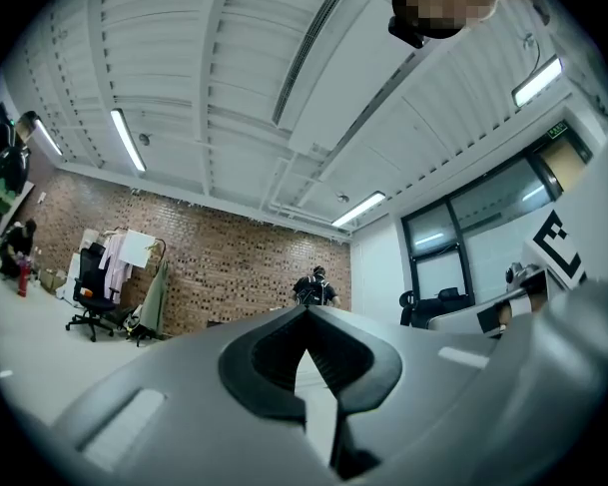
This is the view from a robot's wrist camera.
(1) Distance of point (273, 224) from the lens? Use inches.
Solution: about 119.4 inches
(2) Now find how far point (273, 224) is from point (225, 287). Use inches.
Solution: about 59.9 inches
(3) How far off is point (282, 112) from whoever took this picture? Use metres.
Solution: about 1.120 metres
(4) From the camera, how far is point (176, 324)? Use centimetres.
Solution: about 180.3 centimetres
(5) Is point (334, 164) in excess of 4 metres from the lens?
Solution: no
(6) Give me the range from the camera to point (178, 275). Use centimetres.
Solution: about 202.7 centimetres
